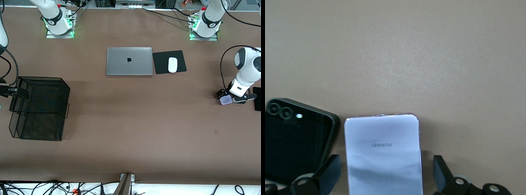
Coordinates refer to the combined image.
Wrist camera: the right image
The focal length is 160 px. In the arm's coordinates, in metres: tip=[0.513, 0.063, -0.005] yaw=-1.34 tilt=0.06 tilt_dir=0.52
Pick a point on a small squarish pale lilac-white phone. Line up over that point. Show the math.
Small squarish pale lilac-white phone: pixel (383, 154)
Where the gripper would land: (386, 158)
Error right in the picture ≈ -0.001 m
Error up in the picture ≈ 0.013 m
Picture right, in the arm's axes = (cos(yaw), sin(yaw)) = (cos(-1.34), sin(-1.34)) = (0.229, -0.973)
Picture up, in the arm's axes = (-sin(yaw), cos(yaw)) = (0.973, 0.229)
Move = error right · picture right + error up · picture up = -0.001 · (0.229, -0.973) + 0.013 · (0.973, 0.229) = (0.012, 0.004) m
Goal = tip + move = (0.513, 0.063) + (0.012, 0.004) = (0.525, 0.067) m
Distance to move = √(0.012² + 0.004²) = 0.013 m
Lined up before the move (within 0.02 m)? 0.013 < 0.02, so yes
